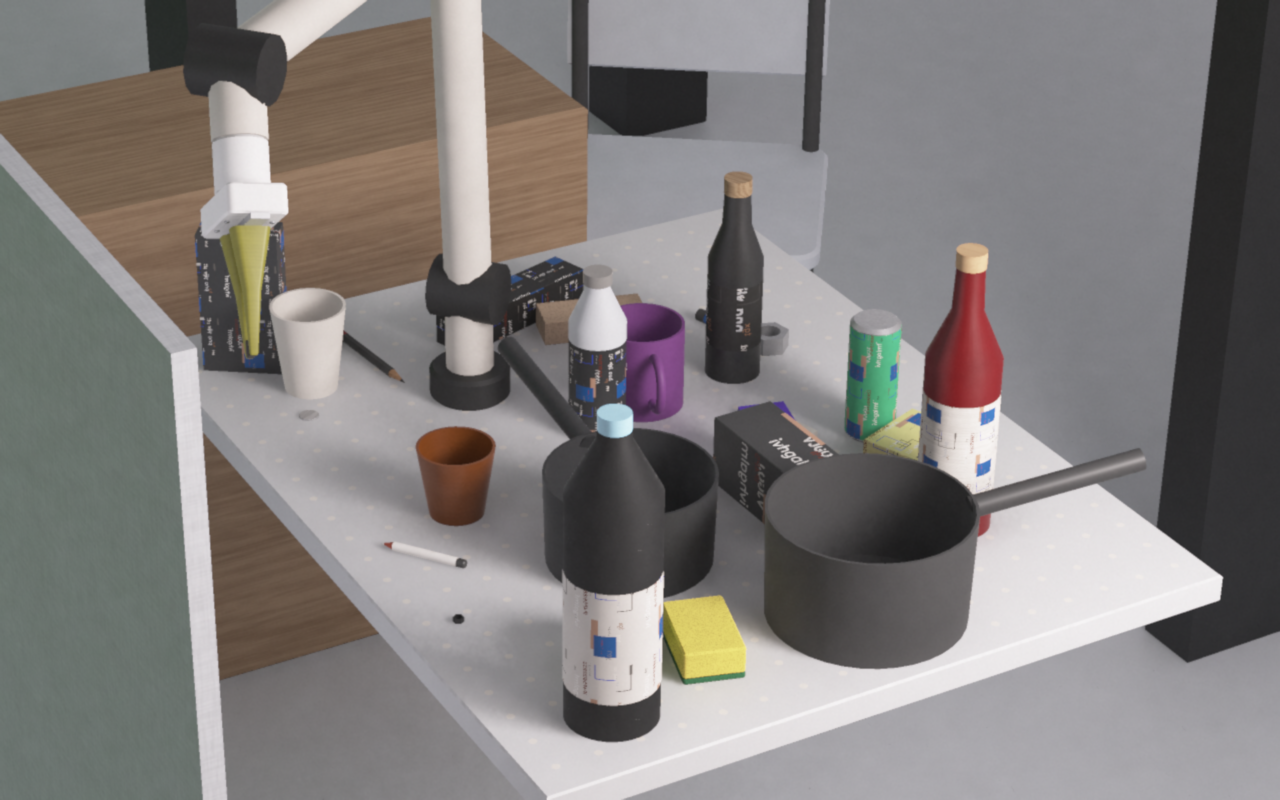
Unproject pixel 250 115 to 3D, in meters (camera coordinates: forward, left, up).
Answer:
(2.655, 0.344, 0.252)

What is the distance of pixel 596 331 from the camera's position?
3046 millimetres

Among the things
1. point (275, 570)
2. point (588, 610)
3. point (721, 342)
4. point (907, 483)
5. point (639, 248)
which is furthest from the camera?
point (275, 570)

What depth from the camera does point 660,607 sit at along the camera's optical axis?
2623mm

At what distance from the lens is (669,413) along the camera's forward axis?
3163 mm

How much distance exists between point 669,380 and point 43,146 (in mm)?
1329

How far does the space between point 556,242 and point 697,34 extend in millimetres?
659

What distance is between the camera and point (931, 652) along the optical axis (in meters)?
2.773

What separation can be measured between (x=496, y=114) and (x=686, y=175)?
65.8 centimetres

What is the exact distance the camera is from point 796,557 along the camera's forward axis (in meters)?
2.737

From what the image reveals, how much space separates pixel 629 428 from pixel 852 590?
1.010 ft

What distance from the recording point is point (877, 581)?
2713 mm

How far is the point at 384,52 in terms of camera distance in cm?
441.5

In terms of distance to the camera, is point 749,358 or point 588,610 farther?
point 749,358

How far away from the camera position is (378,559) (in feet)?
9.563

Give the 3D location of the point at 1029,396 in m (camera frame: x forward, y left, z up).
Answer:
(5.145, -0.667, 0.006)

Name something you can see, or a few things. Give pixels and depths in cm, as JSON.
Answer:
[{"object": "bottle", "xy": [734, 289], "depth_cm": 317.3}]

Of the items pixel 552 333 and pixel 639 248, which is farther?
pixel 639 248
